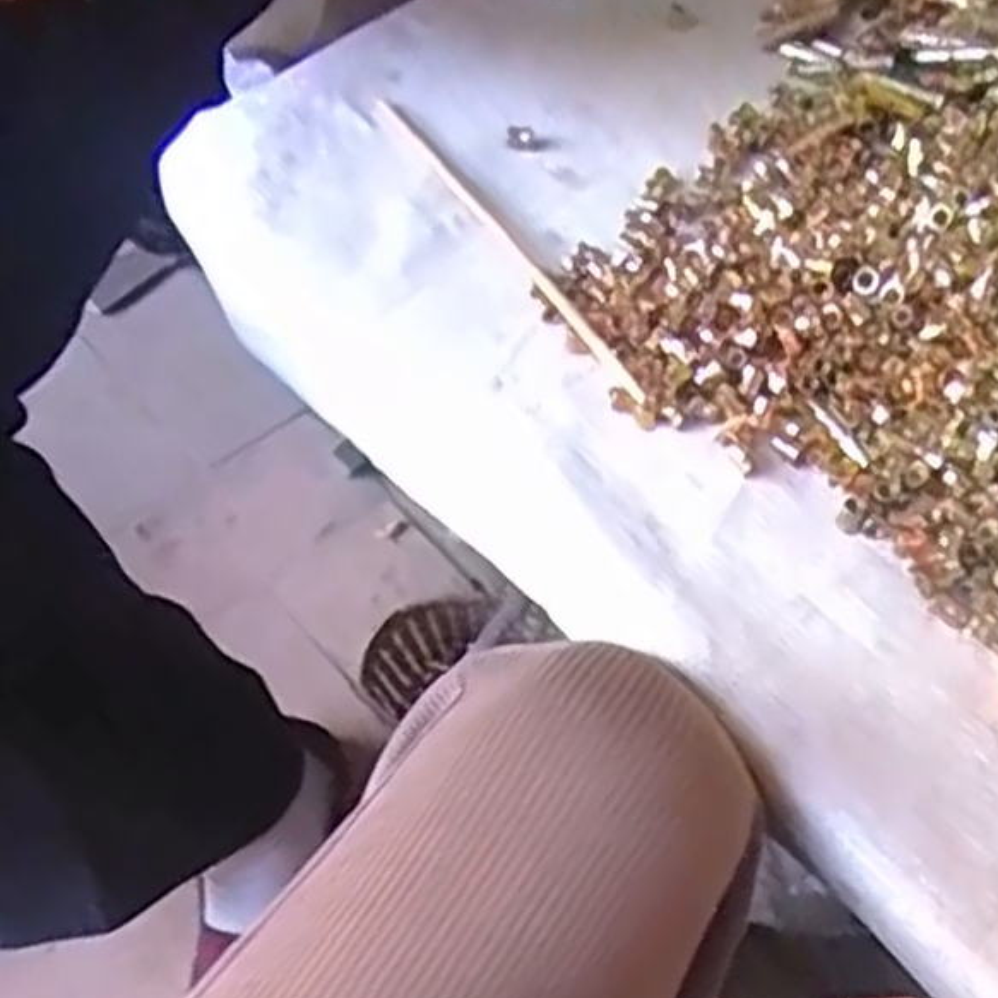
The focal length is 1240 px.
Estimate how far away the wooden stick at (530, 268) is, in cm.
51.7
